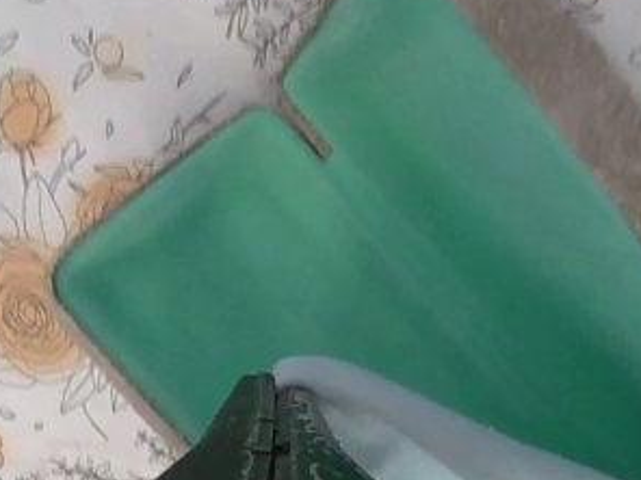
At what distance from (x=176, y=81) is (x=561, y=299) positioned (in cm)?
10.4

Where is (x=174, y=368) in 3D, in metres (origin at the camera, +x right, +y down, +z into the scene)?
(-0.031, 0.027, 0.176)

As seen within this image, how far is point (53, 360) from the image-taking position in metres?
0.237

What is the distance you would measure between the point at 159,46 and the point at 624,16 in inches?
4.14

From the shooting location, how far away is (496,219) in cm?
18.6

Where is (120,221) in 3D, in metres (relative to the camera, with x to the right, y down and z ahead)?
(-0.041, -0.004, 0.172)

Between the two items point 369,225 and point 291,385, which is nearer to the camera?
point 291,385

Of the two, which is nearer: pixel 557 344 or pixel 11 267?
pixel 557 344

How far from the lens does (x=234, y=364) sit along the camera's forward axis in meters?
0.189

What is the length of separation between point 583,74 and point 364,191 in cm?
6.6

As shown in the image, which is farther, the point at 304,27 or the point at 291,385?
the point at 304,27

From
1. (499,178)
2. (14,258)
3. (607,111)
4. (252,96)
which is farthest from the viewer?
(14,258)

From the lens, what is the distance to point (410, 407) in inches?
5.67

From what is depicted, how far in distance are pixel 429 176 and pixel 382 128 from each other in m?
0.015

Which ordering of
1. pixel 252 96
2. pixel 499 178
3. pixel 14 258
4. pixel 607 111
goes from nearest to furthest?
pixel 607 111 → pixel 499 178 → pixel 252 96 → pixel 14 258

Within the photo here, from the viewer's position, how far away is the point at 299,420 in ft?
0.384

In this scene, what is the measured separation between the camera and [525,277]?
18.9 cm

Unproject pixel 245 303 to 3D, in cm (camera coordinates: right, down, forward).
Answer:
(-1.7, 1.5, 19.3)

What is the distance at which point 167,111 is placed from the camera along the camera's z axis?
209mm

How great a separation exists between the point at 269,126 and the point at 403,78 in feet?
0.106

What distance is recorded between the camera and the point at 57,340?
0.771ft

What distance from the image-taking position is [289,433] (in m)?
0.112

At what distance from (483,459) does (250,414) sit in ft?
0.153
